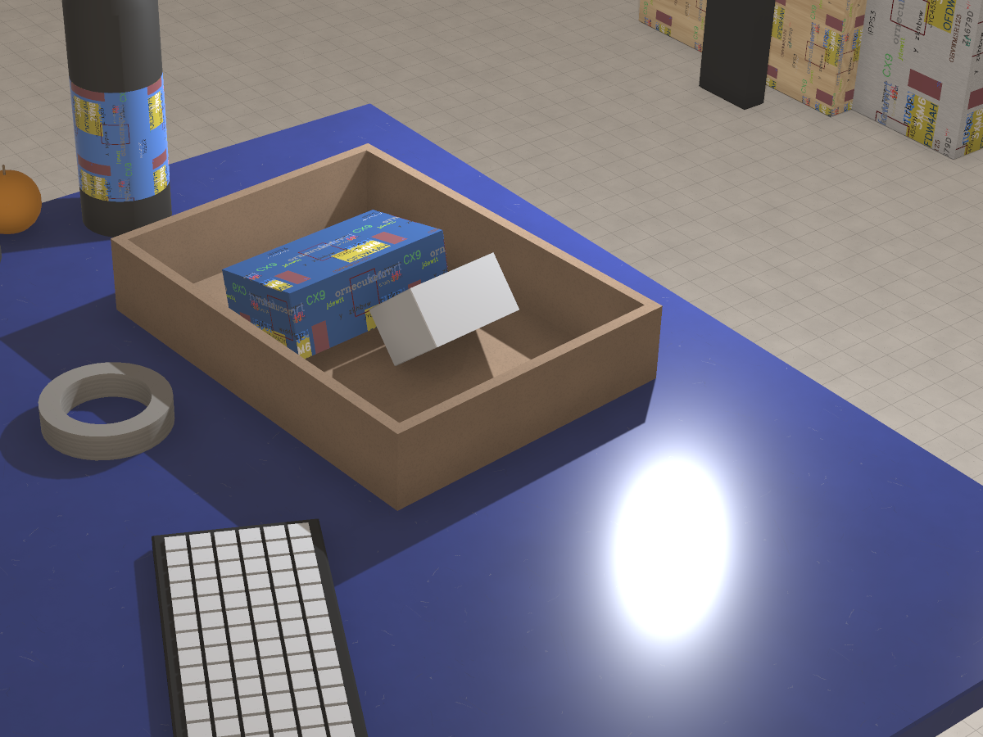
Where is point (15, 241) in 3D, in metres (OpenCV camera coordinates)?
(-0.462, -0.123, 1.941)

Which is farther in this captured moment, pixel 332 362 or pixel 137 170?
pixel 137 170

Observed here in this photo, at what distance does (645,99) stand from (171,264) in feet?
7.567

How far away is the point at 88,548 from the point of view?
154.9 cm

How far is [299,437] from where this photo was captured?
5.496ft

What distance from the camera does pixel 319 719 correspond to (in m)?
1.373

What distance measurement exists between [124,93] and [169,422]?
0.368 metres

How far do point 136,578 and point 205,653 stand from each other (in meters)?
0.120

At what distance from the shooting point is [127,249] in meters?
1.786

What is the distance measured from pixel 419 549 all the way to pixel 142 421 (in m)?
0.268

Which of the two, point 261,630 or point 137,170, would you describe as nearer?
point 261,630

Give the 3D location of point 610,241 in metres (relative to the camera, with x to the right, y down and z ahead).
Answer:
(0.211, -0.225, 3.541)

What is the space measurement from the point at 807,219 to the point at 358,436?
216.2cm

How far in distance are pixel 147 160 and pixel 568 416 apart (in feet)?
1.675

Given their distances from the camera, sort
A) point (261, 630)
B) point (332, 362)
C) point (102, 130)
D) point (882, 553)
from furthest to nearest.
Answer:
point (102, 130)
point (332, 362)
point (882, 553)
point (261, 630)

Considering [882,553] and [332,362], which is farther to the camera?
[332,362]

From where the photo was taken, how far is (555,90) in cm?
405.3

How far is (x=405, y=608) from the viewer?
150.0 cm

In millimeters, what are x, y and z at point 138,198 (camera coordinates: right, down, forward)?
(-342, -164, 1935)

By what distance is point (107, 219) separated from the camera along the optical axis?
1.944 meters

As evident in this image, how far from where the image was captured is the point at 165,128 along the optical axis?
76.15 inches

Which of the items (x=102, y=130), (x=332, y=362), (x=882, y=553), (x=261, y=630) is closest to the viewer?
(x=261, y=630)

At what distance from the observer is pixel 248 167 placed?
6.840 ft
